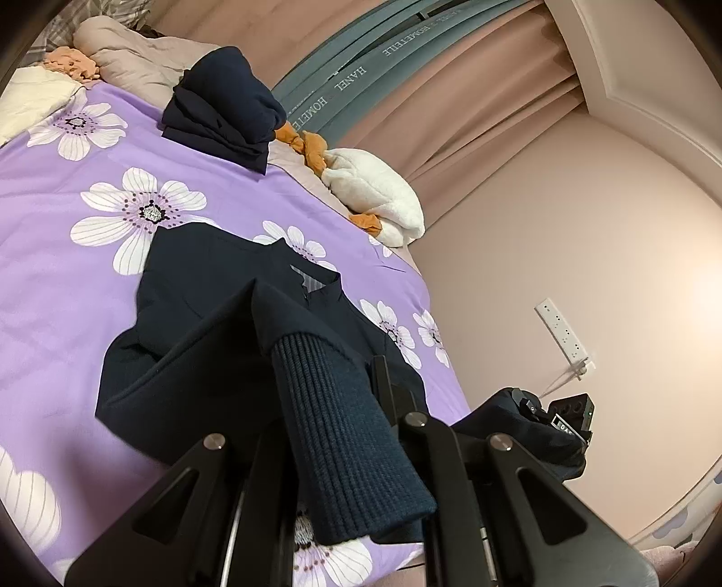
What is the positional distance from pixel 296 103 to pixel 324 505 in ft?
4.93

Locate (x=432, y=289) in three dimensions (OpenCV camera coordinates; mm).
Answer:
(425, -31, 1612)

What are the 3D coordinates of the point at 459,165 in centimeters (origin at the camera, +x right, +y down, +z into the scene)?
(61.8, -81.1, 153.7)

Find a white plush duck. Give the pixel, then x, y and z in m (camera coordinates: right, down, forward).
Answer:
[378, 193], at (0.060, -0.351, 0.916)

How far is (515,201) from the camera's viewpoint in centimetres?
145.3

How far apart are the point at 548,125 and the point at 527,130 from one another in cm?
22.7

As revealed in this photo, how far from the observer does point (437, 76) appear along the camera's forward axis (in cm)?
110.6

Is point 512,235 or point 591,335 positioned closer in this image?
point 591,335

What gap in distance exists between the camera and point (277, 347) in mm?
80

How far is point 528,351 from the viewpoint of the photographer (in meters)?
1.08

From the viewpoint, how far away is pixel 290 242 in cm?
61.0

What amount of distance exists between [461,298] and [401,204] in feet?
2.40

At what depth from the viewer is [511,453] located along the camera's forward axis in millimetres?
60

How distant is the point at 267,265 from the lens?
1.489 ft

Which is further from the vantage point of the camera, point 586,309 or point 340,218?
point 586,309

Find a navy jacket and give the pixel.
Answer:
(216,316)

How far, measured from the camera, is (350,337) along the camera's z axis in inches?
19.82

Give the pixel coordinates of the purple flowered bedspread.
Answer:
[59, 253]

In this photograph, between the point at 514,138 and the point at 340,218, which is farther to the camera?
the point at 514,138

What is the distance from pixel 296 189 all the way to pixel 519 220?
1.29 meters
